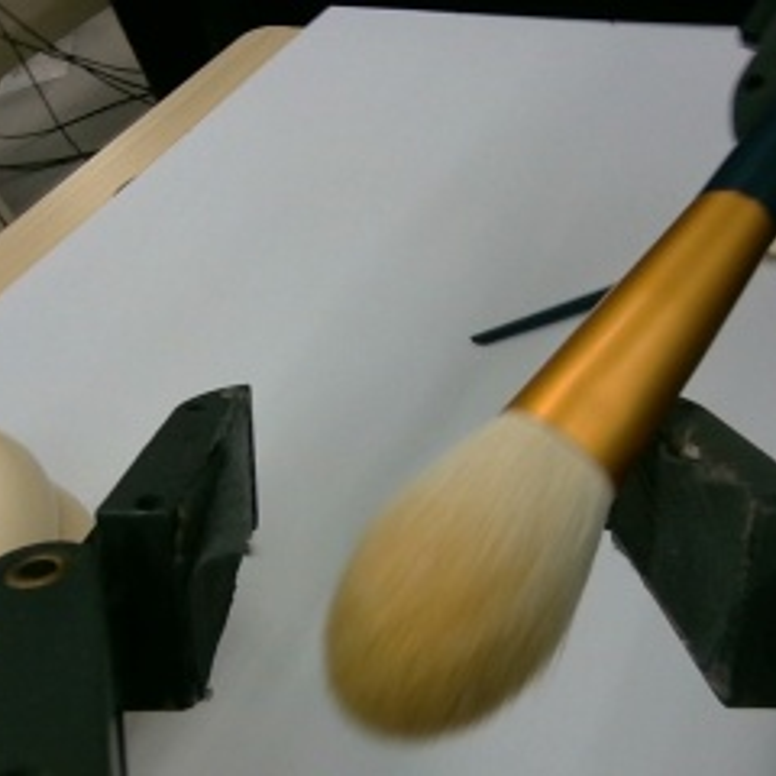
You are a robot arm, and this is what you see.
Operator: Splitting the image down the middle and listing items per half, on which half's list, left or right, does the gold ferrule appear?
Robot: right
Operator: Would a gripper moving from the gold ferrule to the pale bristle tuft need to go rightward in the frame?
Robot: no
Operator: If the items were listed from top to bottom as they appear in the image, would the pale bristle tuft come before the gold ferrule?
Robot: no
